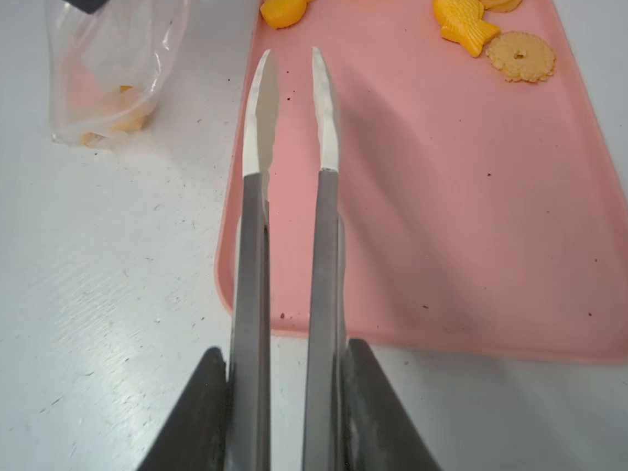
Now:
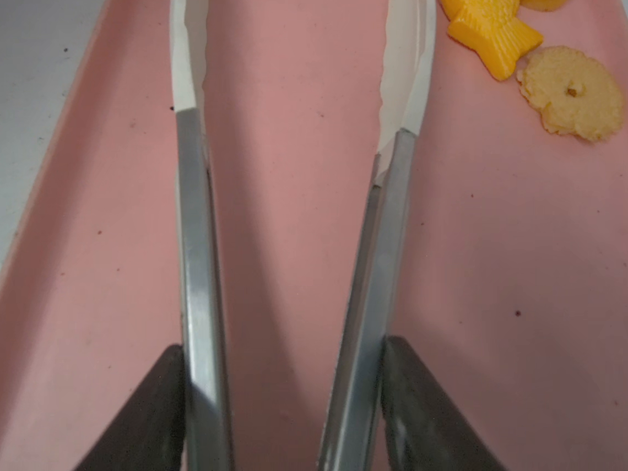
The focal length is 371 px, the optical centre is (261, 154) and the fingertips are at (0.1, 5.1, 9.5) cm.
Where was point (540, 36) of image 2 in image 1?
[497, 28]
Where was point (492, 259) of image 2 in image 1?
[474, 151]
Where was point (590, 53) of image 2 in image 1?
[533, 31]
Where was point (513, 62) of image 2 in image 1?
[480, 45]
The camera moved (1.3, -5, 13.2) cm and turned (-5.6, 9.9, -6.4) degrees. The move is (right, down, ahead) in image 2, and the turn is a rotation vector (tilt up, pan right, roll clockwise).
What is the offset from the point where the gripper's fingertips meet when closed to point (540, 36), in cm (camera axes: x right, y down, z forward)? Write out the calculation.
Same point in image 1: (497, 28)
Lens distortion: small
With the camera's turn undone = (497, 28) rotated by (5.6, -9.9, 6.4) degrees = (435, 22)
Disparity in x = 435 − 540 = -105 px
Pixels from centre = 435 − 261 = 174 px
Depth = (focal length × move right − pixels from centre × move ahead) ÷ disparity = (371 × 1.3 − 174 × 13.2) ÷ (-105) = (482.3 − 2296.8) ÷ (-105) = -1814.5 ÷ (-105) = 17.3 cm
Right of the camera ≈ 13.0 cm
Down from the camera ≈ -5.2 cm
Offset = (right, down, depth) − fingertips = (13.0, -5.2, 17.3) − (0.1, 5.1, 9.5) = (12.9, -10.3, 7.8) cm
Between the fingers? no
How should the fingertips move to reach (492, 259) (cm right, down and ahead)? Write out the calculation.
Same point in image 1: (474, 151)
Lens distortion: small
With the camera's turn undone = (474, 151) rotated by (5.6, -9.9, 6.4) degrees = (397, 135)
Disparity in y = 135 − 259 = -124 px
Pixels from centre = 135 − 154 = -19 px
Depth = (focal length × move down − pixels from centre × move ahead) ÷ disparity = (371 × (-5) − (-19) × 13.2) ÷ (-124) = (-1855 − (-250.8)) ÷ (-124) = -1604.2 ÷ (-124) = 12.9 cm
Right of the camera ≈ 8.0 cm
Down from the camera ≈ 3.4 cm
Offset = (right, down, depth) − fingertips = (8.0, 3.4, 12.9) − (0.1, 5.1, 9.5) = (7.9, -1.7, 3.4) cm
Between the fingers? no
